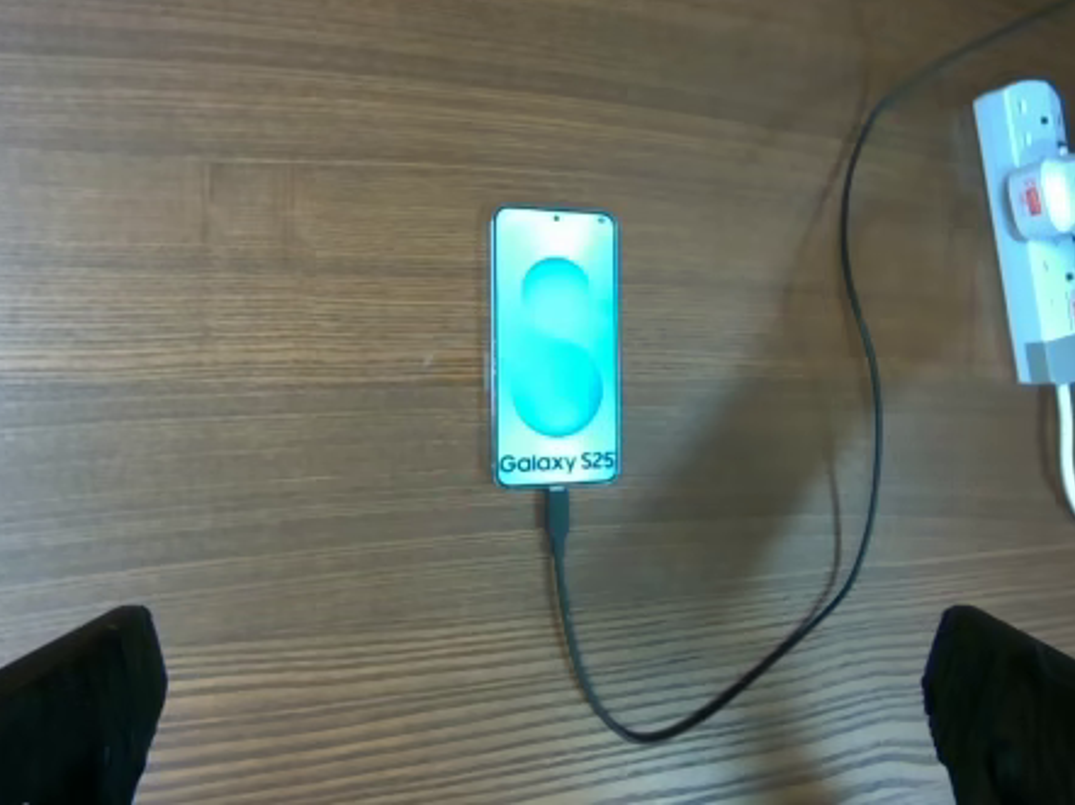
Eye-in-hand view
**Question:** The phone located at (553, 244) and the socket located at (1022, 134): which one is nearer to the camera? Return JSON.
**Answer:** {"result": "phone"}

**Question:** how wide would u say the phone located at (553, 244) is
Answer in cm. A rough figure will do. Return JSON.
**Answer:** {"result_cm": 7}

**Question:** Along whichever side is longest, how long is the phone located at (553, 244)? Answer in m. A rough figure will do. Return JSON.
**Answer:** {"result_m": 0.15}

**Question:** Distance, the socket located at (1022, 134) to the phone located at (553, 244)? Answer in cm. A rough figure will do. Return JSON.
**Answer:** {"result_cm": 34}

